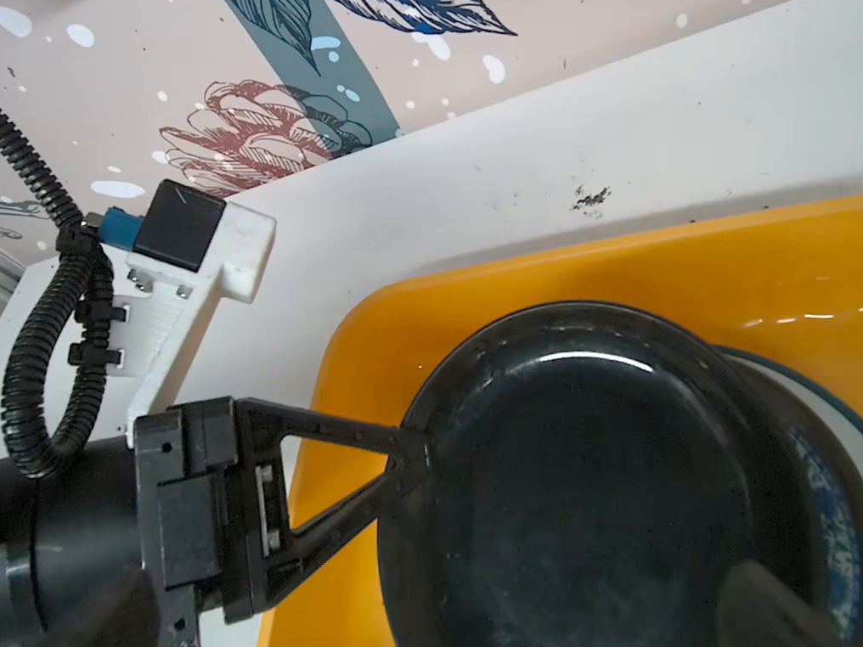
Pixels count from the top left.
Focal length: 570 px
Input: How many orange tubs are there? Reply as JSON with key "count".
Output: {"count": 1}
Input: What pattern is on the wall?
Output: Flowers, leaves and pale spots
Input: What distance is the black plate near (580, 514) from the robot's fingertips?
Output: 129 mm, roughly.
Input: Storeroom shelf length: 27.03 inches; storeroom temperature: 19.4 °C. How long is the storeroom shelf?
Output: The storeroom shelf is 27.03 inches long.
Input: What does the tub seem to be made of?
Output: Smooth plastic
